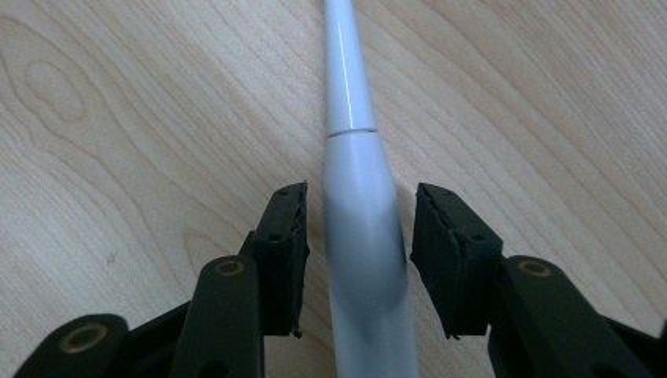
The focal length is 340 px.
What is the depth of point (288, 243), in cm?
7.2
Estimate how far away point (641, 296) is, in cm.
12.3
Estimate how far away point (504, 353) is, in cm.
6.6
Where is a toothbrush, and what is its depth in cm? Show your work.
Position in the image: (372, 311)
Edges: (324, 193), (394, 186)
Size in the image = sqrt((394 - 324)**2 + (193 - 186)**2) = 70 px
Real size ~ 1.9 cm
Distance from the camera = focal length * real size / size in the image = 340 * 1.9 / 70 = 9.2 cm
